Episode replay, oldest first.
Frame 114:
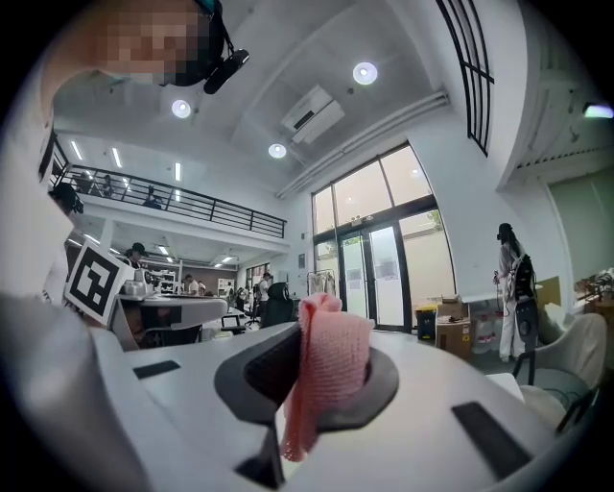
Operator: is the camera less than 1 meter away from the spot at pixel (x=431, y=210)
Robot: no
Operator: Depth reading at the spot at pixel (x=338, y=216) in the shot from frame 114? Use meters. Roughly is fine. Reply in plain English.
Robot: The spot at pixel (x=338, y=216) in the shot from frame 114 sits about 4.2 meters away.
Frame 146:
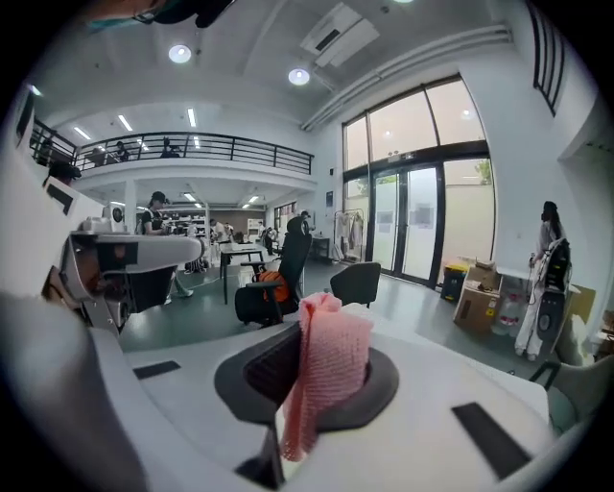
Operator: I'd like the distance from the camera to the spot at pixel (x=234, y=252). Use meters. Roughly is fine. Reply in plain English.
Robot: Depth: 1.7 meters.
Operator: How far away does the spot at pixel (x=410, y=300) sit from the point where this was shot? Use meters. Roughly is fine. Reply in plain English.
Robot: Close to 2.0 meters.
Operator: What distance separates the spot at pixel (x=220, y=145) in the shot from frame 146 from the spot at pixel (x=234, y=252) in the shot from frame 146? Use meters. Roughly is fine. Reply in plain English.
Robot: approx 3.5 meters
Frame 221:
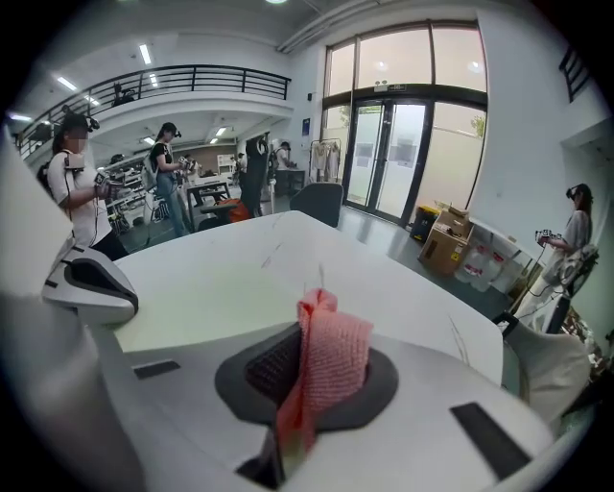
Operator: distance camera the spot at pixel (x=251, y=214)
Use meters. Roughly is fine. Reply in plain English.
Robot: The camera is 1.0 meters from the spot at pixel (x=251, y=214).
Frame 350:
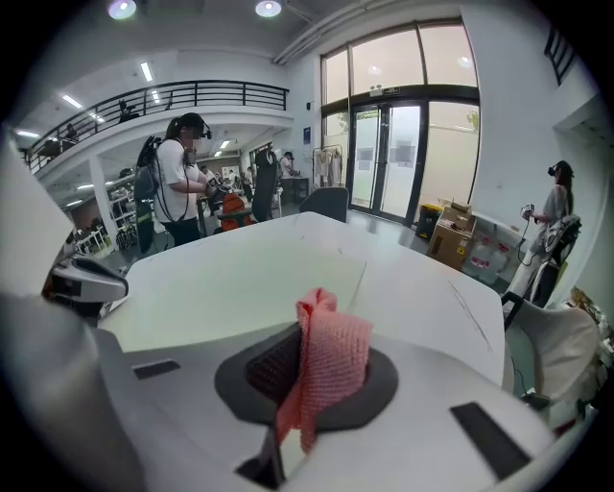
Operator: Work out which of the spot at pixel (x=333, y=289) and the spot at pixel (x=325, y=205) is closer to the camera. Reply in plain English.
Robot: the spot at pixel (x=333, y=289)
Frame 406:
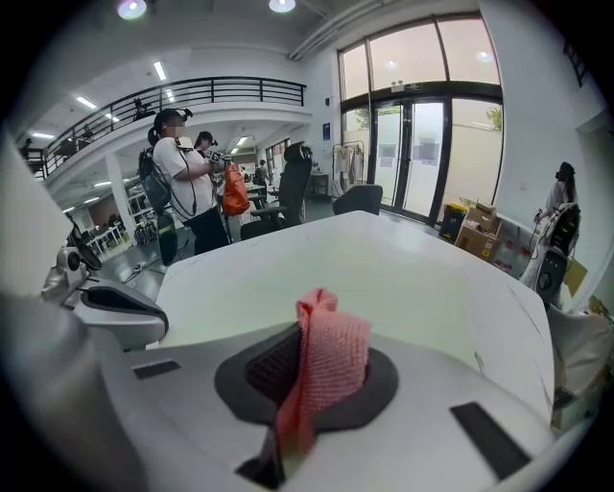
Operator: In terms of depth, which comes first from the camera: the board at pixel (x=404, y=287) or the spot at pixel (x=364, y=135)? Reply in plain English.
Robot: The nearer one is the board at pixel (x=404, y=287).
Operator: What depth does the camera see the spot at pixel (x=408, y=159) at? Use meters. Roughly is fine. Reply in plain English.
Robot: The spot at pixel (x=408, y=159) sits about 2.3 meters away.
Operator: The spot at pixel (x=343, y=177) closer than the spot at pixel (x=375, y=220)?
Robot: no
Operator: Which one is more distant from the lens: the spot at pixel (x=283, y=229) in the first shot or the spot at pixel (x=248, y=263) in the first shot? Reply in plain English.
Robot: The spot at pixel (x=248, y=263) in the first shot is the farther one.
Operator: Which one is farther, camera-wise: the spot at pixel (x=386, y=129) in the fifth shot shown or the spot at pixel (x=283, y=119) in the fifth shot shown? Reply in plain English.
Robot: Looks like the spot at pixel (x=283, y=119) in the fifth shot shown.
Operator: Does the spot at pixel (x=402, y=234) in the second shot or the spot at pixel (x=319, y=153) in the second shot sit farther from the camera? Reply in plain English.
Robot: The spot at pixel (x=319, y=153) in the second shot, I'd say.
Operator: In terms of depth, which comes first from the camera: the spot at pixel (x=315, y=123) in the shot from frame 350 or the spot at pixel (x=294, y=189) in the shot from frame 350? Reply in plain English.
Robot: It's the spot at pixel (x=315, y=123) in the shot from frame 350.
